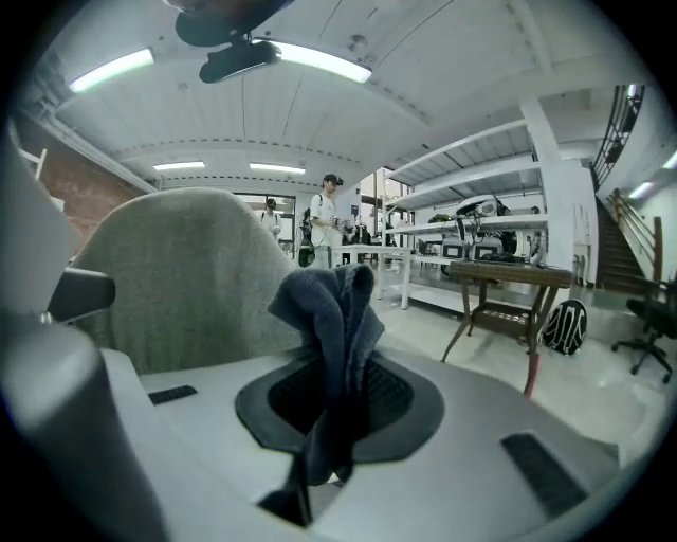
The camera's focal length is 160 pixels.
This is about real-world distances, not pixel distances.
how far between the spot at (x=447, y=169) and the spot at (x=399, y=294)
Answer: Straight line: 6.6 ft.
depth check: the spot at (x=414, y=148) vs the spot at (x=391, y=191), which is farther
Answer: The spot at (x=391, y=191) is the farther one.
Find the distance between the spot at (x=399, y=294) and the camera.
Answer: Approximately 8.3 ft.
is the spot at (x=268, y=142) closer than 5 ft to the camera
(yes/no)
Answer: No.
